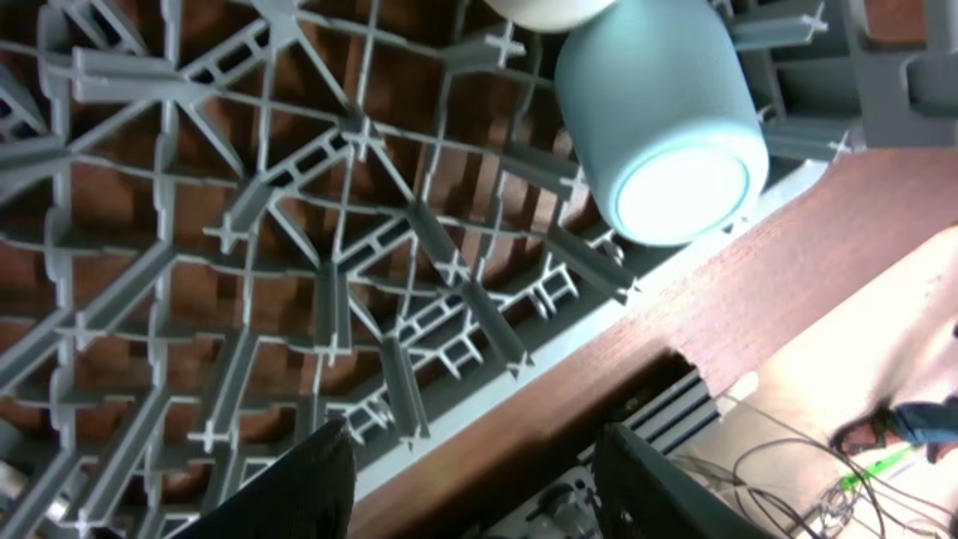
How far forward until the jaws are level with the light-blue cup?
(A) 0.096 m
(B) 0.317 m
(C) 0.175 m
A
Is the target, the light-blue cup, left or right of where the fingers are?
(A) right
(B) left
A
